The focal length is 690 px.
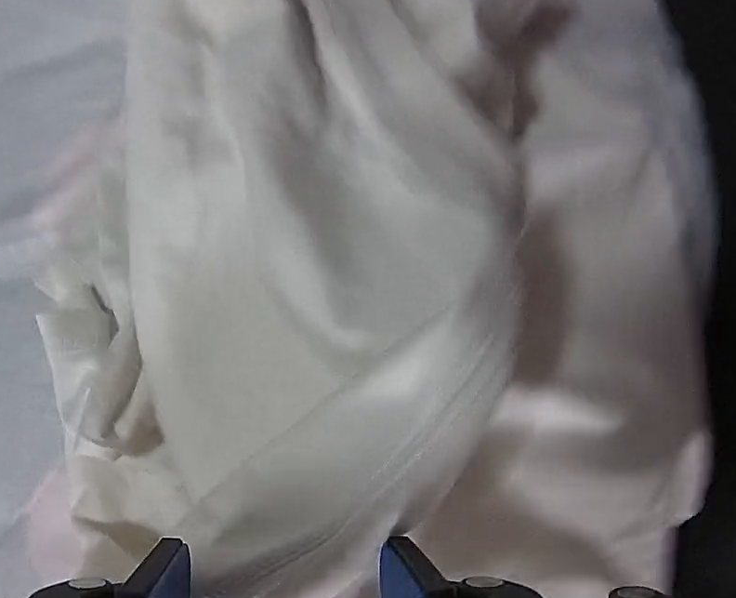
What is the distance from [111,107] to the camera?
0.267m

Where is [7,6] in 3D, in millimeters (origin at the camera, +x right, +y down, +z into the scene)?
(-175, -155, 299)

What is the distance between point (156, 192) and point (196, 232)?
0.016 metres

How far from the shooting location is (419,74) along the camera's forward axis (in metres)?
0.173

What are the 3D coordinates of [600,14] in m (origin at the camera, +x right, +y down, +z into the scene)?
(0.089, -0.109, 0.240)

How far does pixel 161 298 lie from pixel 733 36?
204 millimetres

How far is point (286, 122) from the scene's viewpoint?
16.6 centimetres

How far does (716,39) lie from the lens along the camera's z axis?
212 millimetres

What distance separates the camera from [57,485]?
25.2 cm

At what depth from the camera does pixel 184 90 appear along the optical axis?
17.8 cm

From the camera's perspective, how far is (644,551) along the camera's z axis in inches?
6.86

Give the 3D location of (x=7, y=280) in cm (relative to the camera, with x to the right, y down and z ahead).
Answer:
(-15.3, -1.2, 27.2)

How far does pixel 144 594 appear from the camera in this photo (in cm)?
9.5

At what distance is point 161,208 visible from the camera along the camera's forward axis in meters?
0.177
